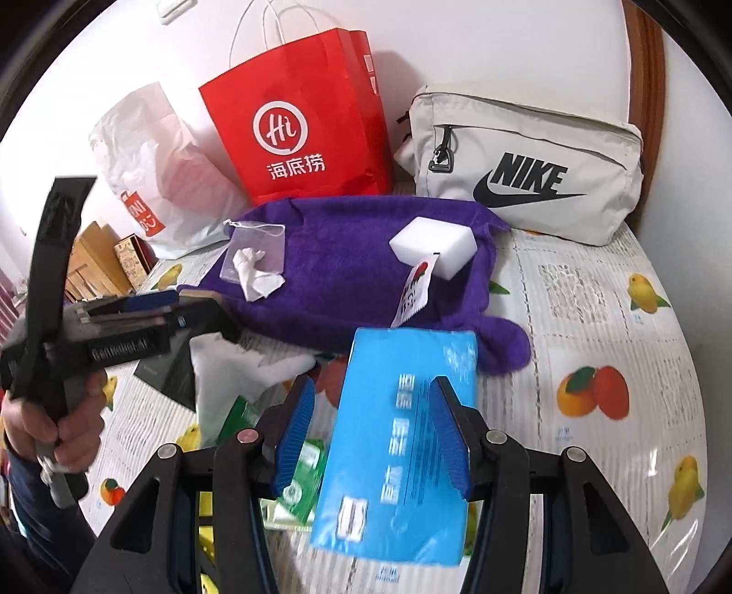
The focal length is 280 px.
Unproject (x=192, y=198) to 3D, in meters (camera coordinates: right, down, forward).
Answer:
(-0.287, -0.180, 0.358)

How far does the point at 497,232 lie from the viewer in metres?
0.323

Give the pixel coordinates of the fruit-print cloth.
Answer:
(595, 320)

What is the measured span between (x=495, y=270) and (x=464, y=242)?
6.3cm

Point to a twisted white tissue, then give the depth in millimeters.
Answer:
(256, 273), 332 millimeters

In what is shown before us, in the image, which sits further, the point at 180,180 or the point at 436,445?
the point at 180,180

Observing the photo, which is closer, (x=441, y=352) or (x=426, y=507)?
(x=426, y=507)

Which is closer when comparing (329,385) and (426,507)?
(426,507)

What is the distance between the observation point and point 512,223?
316 mm

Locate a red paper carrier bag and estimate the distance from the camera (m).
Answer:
[301, 123], 0.298 m

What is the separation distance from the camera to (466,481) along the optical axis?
65 millimetres

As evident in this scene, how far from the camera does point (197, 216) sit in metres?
0.379

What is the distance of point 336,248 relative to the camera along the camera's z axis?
13.91 inches

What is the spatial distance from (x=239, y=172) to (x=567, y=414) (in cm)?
52.4

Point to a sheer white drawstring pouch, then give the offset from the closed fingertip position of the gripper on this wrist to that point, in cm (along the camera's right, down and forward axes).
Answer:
(256, 247), offset (-16.3, -12.5, 23.5)

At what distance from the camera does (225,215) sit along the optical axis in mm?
413

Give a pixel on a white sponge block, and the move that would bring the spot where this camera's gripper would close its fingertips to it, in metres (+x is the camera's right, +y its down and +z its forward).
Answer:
[432, 245], offset (0.056, -0.099, 0.128)

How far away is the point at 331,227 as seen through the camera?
387 mm

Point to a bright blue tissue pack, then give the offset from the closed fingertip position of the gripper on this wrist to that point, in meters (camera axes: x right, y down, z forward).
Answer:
(402, 434), offset (0.016, 0.034, 0.019)

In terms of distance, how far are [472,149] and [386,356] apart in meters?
0.267

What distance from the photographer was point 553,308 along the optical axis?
0.242 m

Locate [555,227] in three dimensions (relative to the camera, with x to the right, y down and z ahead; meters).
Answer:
(0.231, -0.105, 0.290)

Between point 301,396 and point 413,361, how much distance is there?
9.4 cm
